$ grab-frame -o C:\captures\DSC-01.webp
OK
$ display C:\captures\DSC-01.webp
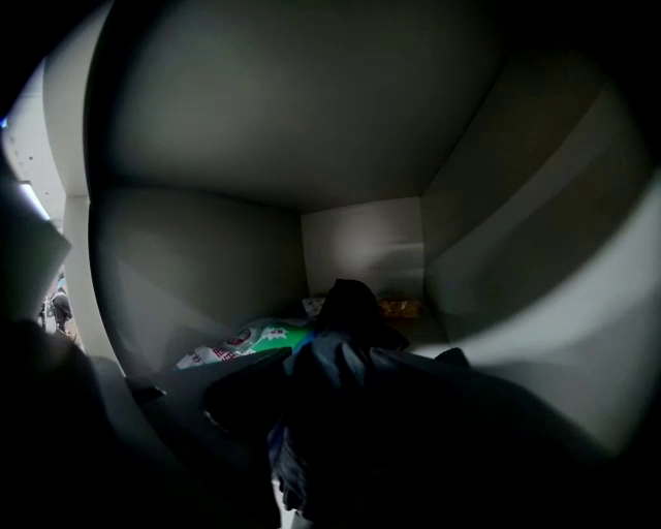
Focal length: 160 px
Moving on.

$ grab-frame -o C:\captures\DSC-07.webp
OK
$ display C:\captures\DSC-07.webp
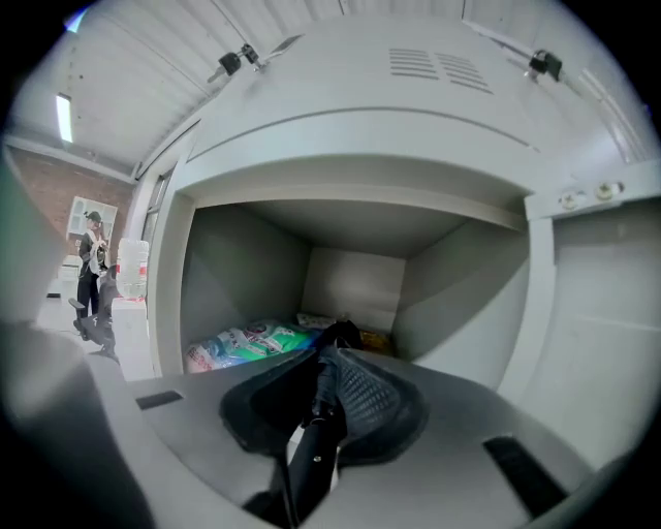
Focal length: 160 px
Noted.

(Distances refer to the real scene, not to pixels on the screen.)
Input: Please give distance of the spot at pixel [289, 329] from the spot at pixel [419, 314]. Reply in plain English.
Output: Between the spot at pixel [289, 329] and the spot at pixel [419, 314], the distance is 21.8 cm.
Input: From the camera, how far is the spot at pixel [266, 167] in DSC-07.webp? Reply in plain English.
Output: The depth at the spot at pixel [266, 167] in DSC-07.webp is 6.9 cm.
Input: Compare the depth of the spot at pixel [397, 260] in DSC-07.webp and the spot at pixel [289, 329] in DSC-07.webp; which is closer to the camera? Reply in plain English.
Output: In the depth comparison of the spot at pixel [397, 260] in DSC-07.webp and the spot at pixel [289, 329] in DSC-07.webp, the closer one is the spot at pixel [289, 329] in DSC-07.webp.
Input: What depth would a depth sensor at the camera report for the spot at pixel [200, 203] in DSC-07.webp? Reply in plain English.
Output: The spot at pixel [200, 203] in DSC-07.webp has a depth from the camera of 10.7 cm.
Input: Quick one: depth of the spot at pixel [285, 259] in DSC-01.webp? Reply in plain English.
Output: The photo places the spot at pixel [285, 259] in DSC-01.webp at a depth of 31.9 cm.
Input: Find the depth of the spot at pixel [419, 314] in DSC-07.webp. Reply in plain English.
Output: From where the picture was taken, the spot at pixel [419, 314] in DSC-07.webp is about 23.7 cm away.
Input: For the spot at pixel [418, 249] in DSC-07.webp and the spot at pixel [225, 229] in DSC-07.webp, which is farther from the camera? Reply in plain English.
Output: Of the spot at pixel [418, 249] in DSC-07.webp and the spot at pixel [225, 229] in DSC-07.webp, the camera is farther from the spot at pixel [418, 249] in DSC-07.webp.
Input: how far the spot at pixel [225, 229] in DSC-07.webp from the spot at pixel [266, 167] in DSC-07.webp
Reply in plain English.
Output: From the spot at pixel [225, 229] in DSC-07.webp to the spot at pixel [266, 167] in DSC-07.webp it is 16.6 cm.
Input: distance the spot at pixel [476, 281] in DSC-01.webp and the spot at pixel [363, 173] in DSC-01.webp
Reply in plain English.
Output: The estimated distance from the spot at pixel [363, 173] in DSC-01.webp to the spot at pixel [476, 281] in DSC-01.webp is 18.5 cm.
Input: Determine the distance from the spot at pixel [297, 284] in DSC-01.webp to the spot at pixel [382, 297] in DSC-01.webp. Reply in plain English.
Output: The distance from the spot at pixel [297, 284] in DSC-01.webp to the spot at pixel [382, 297] in DSC-01.webp is 19.8 cm.
